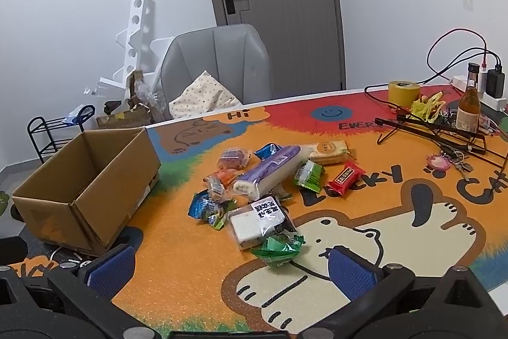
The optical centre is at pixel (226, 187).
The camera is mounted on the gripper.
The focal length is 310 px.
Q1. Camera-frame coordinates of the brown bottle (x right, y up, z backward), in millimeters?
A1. (467, 125, -452)

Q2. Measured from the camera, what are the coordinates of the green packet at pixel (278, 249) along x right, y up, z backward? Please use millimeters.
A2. (51, -80, -310)

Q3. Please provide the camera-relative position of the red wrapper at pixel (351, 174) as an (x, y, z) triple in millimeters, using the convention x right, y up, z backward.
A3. (178, -1, -424)

